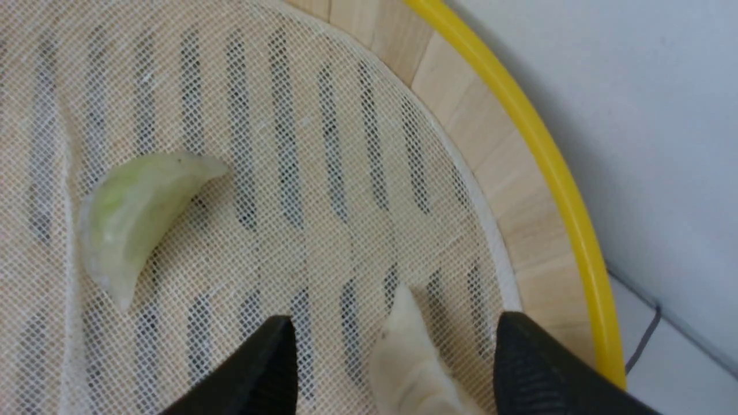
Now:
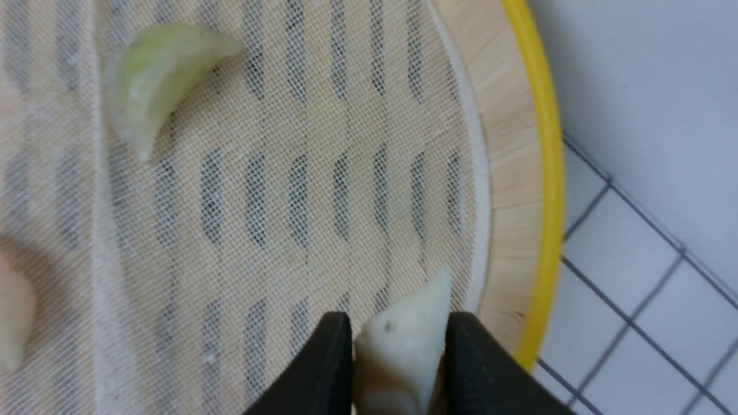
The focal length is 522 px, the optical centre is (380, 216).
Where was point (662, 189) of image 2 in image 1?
[723, 320]
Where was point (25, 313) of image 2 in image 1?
out of view
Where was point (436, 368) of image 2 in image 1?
moved
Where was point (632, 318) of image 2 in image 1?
out of view
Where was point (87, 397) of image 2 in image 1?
out of view
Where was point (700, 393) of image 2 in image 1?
out of view
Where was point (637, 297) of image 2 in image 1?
out of view
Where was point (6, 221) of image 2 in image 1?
out of view
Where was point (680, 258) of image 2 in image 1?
out of view
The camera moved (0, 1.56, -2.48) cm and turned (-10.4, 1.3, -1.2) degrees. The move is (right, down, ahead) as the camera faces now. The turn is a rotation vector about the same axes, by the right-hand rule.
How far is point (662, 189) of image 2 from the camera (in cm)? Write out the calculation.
In image 1: (723, 320)
Lens distortion: small
Corrected for the turn = (723, 320) rotated by (10.4, -1.3, 1.2) degrees = (698, 230)
Parallax in y = 230 - 189 = 41 px
Pixels from centre = 230 - 216 = 14 px
Depth = (focal length × move down - pixels from centre × move ahead) / parallax = (522 × 1.56 - 14 × (-2.48)) / 41 = (814.32 - (-34.72)) / 41 = 849.04 / 41 = 20.7 cm
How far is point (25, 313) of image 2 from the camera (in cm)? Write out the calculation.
In image 1: out of view, so can't triangulate
Depth ≈ 15.4 cm
